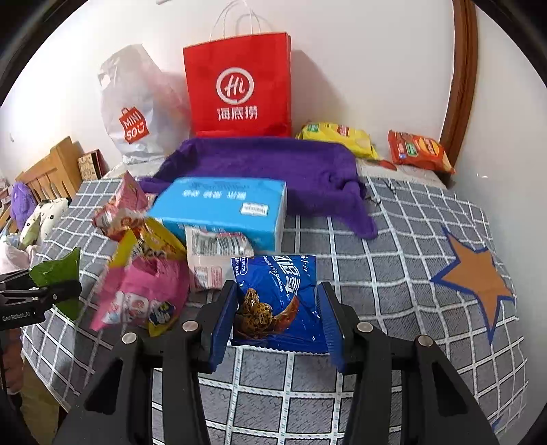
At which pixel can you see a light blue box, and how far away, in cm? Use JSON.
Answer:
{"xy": [226, 209], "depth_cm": 20.8}

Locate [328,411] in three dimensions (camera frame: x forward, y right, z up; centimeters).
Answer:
(12.0, 4.1, -14.3)

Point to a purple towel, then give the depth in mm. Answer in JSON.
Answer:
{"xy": [274, 168], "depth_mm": 376}

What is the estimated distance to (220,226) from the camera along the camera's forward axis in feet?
0.649

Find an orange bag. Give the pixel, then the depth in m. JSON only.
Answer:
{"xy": [419, 151], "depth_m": 0.410}

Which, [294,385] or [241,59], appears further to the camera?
[241,59]

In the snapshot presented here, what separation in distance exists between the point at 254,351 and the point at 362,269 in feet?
0.464

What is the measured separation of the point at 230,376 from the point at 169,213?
17.4cm

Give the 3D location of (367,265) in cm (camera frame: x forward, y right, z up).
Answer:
(22.1, 10.1, -3.6)

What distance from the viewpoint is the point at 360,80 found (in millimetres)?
398

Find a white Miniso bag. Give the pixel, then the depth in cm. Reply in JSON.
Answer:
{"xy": [133, 110], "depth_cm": 35.0}

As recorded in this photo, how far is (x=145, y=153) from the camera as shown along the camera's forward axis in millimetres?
446

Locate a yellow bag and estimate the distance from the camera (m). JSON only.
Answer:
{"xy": [338, 137], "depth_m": 0.423}

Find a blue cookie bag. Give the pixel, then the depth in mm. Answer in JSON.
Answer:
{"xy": [277, 301], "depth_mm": 108}

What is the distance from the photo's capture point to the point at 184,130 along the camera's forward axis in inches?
17.56

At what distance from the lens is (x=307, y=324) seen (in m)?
0.103

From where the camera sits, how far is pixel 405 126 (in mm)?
453

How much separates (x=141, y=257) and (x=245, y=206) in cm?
11.6

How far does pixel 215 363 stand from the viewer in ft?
0.216

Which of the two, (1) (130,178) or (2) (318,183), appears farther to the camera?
(2) (318,183)

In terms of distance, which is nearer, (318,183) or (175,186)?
(175,186)

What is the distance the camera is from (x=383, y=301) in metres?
0.190

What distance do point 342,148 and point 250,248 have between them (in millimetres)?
300
